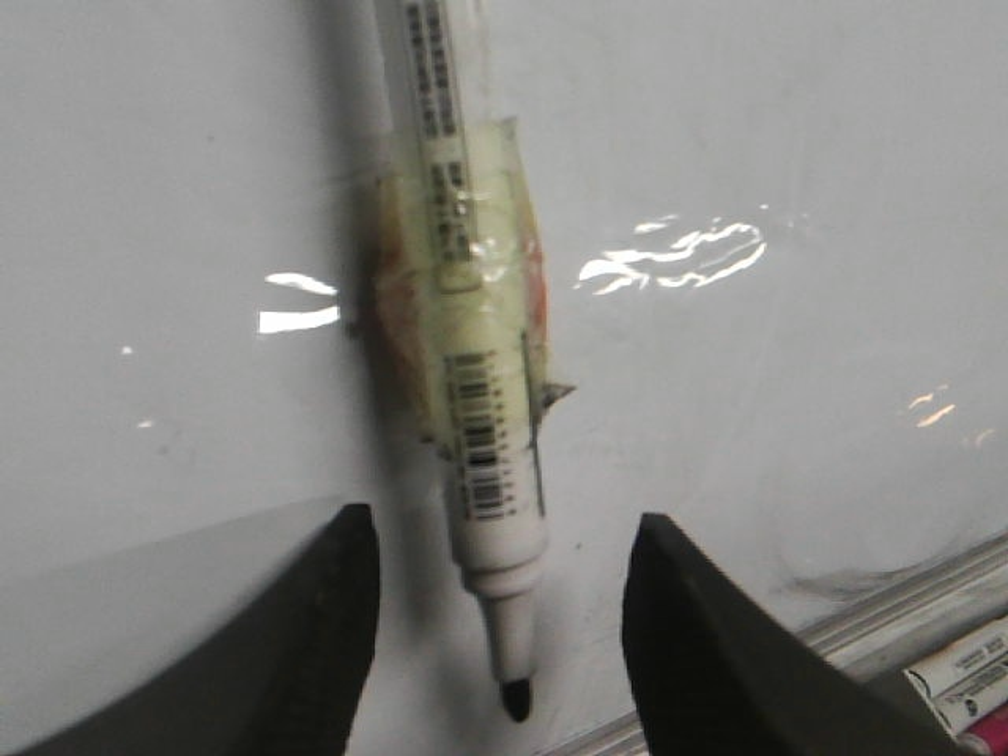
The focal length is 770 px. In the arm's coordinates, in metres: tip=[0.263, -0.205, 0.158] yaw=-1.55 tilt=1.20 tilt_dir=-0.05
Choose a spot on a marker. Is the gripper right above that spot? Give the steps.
Marker: pixel (460, 279)
Where the gripper would land: (502, 567)
Offset right in the picture ~ -0.013 m
Offset up in the picture ~ 0.024 m
Picture right, in the arm's axes = (cos(yaw), sin(yaw)) = (cos(-1.55), sin(-1.55)) = (0.021, -1.000)
Picture up, in the arm's axes = (-sin(yaw), cos(yaw)) = (1.000, 0.021)
Move = offset right * picture right + offset up * picture up = -0.013 * (0.021, -1.000) + 0.024 * (1.000, 0.021) = (0.024, 0.014) m
Target = tip + move = (0.263, -0.205) + (0.024, 0.014) = (0.287, -0.191) m
Length of the move = sqrt(0.024**2 + 0.014**2) = 0.028 m
Lined up (within 0.02 m)? 0.028 >= 0.02, so no
